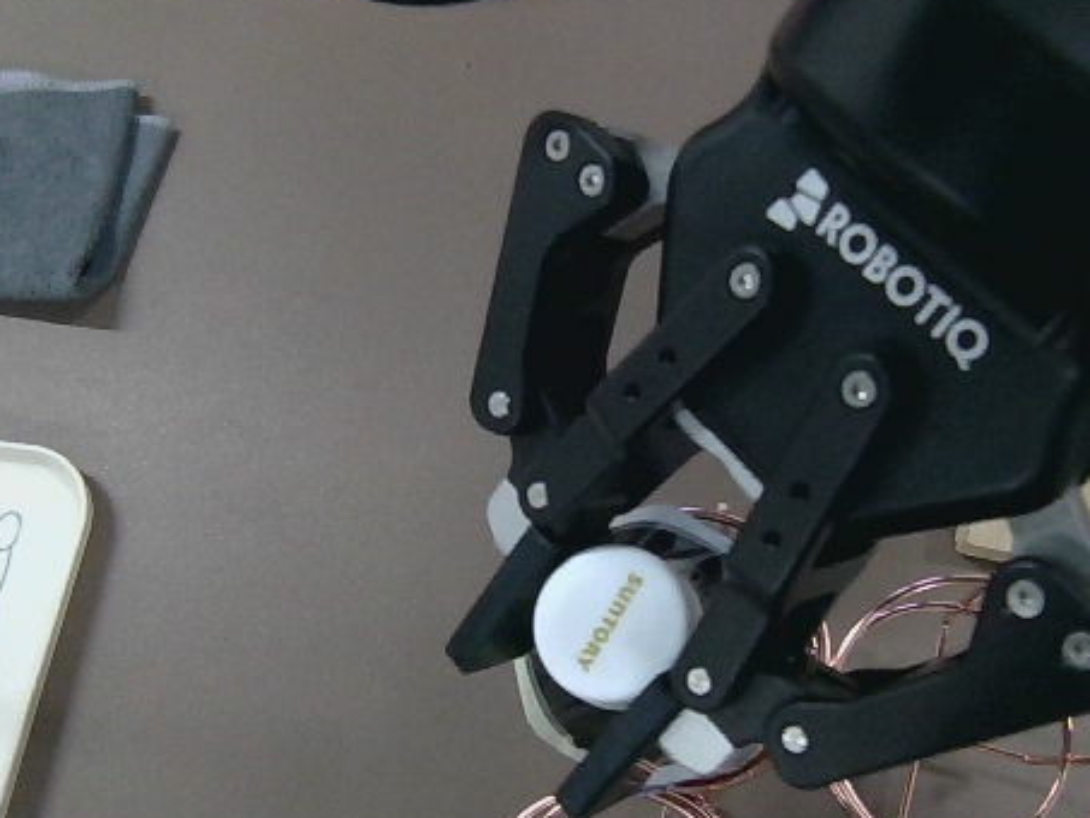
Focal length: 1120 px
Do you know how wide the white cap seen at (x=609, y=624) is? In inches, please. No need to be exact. 1 in
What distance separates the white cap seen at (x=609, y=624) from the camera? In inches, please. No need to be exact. 8 in
